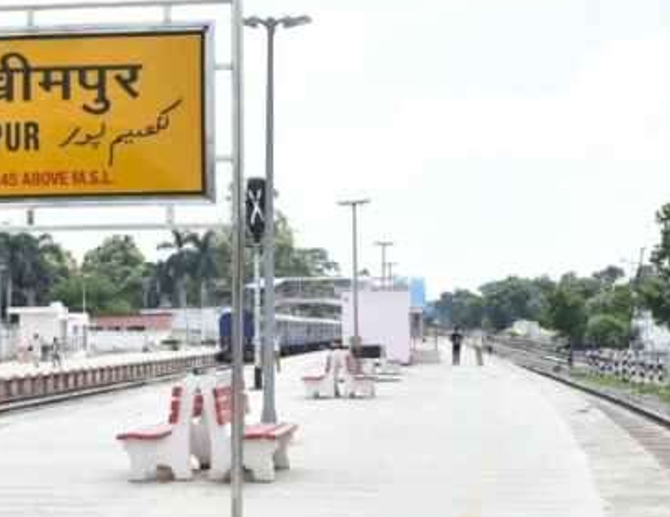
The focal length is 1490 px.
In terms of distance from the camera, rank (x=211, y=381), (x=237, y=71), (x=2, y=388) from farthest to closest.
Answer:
(x=2, y=388) > (x=211, y=381) > (x=237, y=71)

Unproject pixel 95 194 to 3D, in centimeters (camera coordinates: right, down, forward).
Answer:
(-202, -54, 1240)

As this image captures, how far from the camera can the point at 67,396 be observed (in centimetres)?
4078

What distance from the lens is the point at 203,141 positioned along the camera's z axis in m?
12.4

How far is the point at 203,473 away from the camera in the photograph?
18.6m

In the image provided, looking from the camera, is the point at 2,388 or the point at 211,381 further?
the point at 2,388

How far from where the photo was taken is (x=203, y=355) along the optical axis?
7757cm

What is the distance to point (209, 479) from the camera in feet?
58.9

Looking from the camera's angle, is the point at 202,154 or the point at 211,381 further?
the point at 211,381

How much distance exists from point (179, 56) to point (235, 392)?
2861mm

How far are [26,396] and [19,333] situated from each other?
121 ft

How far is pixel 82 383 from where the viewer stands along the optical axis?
48.9 meters

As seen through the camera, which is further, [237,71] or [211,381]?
[211,381]

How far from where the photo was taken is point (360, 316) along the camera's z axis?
56.0 m

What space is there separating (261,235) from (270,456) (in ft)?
43.9

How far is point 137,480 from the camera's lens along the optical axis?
58.1ft

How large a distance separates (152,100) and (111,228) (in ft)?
3.76

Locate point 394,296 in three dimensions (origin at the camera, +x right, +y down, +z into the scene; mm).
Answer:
(2163, 1409, 55250)

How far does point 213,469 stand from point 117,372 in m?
37.1

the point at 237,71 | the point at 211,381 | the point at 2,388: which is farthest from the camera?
the point at 2,388

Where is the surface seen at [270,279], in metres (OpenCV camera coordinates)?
(-1.36, 0.45, 31.11)

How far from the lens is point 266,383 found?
92.0 ft

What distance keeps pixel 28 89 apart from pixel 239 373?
2998 millimetres
